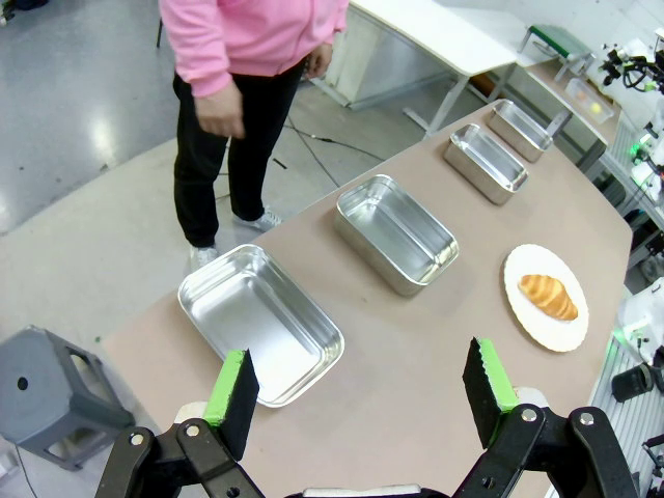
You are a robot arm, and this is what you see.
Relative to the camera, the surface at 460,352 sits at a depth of 20.8in.
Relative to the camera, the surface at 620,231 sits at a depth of 34.3in.
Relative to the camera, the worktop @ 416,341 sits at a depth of 20.4in.
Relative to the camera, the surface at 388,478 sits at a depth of 15.9in.
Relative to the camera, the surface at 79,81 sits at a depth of 70.6in.
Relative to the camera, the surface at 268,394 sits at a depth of 16.7in.
